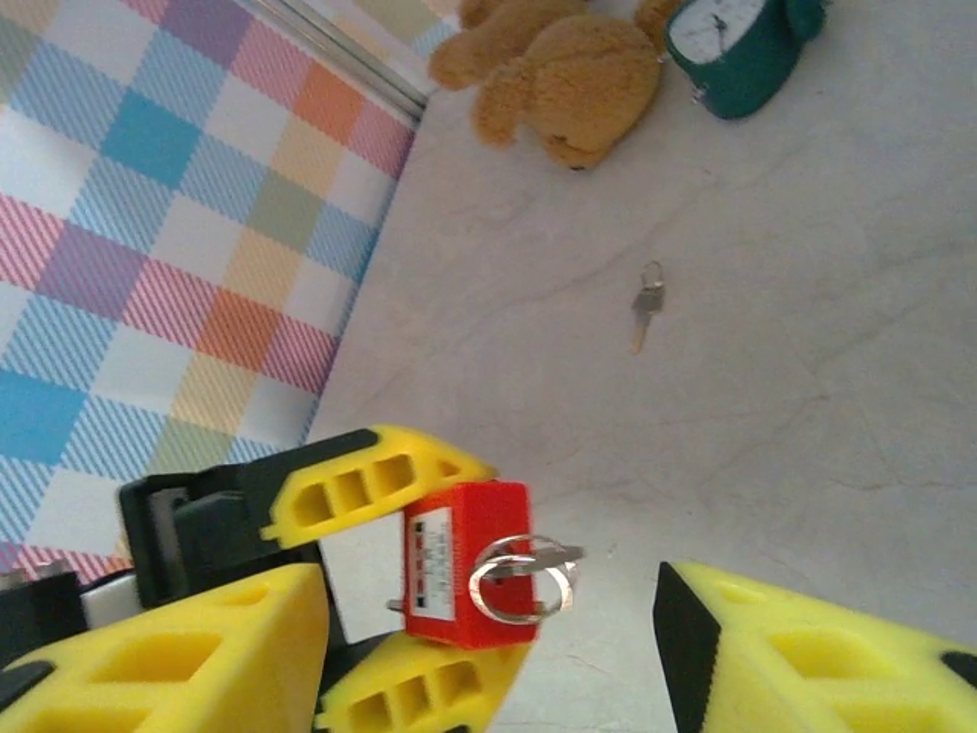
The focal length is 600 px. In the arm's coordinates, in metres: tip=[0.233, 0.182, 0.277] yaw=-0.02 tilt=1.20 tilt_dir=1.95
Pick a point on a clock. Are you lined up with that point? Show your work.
Clock: pixel (738, 46)
Where the gripper would land if lowered straight down: (939, 691)
Gap right in the picture ≈ 0.034 m, after correcting for the viewing angle (in raw pixels, the point is left of the landing spot)
Gap up in the picture ≈ 0.367 m
Picture right, in the arm's axes = (cos(yaw), sin(yaw)) = (cos(-0.02), sin(-0.02)) = (1.000, -0.020)
Picture up, in the arm's axes = (-sin(yaw), cos(yaw)) = (0.020, 1.000)
Move = gap right × picture right + gap up × picture up = 0.034 × (1.000, -0.020) + 0.367 × (0.020, 1.000) = (0.041, 0.366) m
New position = tip + move = (0.233, 0.182) + (0.041, 0.366) = (0.274, 0.548) m
Length of the move = √(0.041² + 0.366²) = 0.368 m
Lined up (within 0.02 m)? 0.368 ≥ 0.02, so no
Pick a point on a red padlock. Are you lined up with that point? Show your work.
Red padlock: pixel (455, 523)
Where the gripper would land if lowered straight down: (939, 691)
Gap right in the picture ≈ -0.039 m
Gap up in the picture ≈ 0.027 m
Picture right, in the arm's axes = (cos(yaw), sin(yaw)) = (cos(-0.02), sin(-0.02)) = (1.000, -0.020)
Picture up, in the arm's axes = (-sin(yaw), cos(yaw)) = (0.020, 1.000)
Move = gap right × picture right + gap up × picture up = -0.039 × (1.000, -0.020) + 0.027 × (0.020, 1.000) = (-0.038, 0.028) m
New position = tip + move = (0.233, 0.182) + (-0.038, 0.028) = (0.195, 0.210) m
Length of the move = √((-0.038)² + 0.028²) = 0.047 m
Lined up (within 0.02 m)? 0.047 ≥ 0.02, so no
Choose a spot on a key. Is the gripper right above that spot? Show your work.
Key: pixel (649, 301)
Where the gripper would land if lowered straight down: (939, 691)
Gap right in the picture ≈ -0.090 m
Gap up in the picture ≈ 0.257 m
Picture right, in the arm's axes = (cos(yaw), sin(yaw)) = (cos(-0.02), sin(-0.02)) = (1.000, -0.020)
Picture up, in the arm's axes = (-sin(yaw), cos(yaw)) = (0.020, 1.000)
Move = gap right × picture right + gap up × picture up = -0.090 × (1.000, -0.020) + 0.257 × (0.020, 1.000) = (-0.085, 0.259) m
New position = tip + move = (0.233, 0.182) + (-0.085, 0.259) = (0.148, 0.441) m
Length of the move = √((-0.085)² + 0.259²) = 0.273 m
Lined up (within 0.02 m)? 0.273 ≥ 0.02, so no
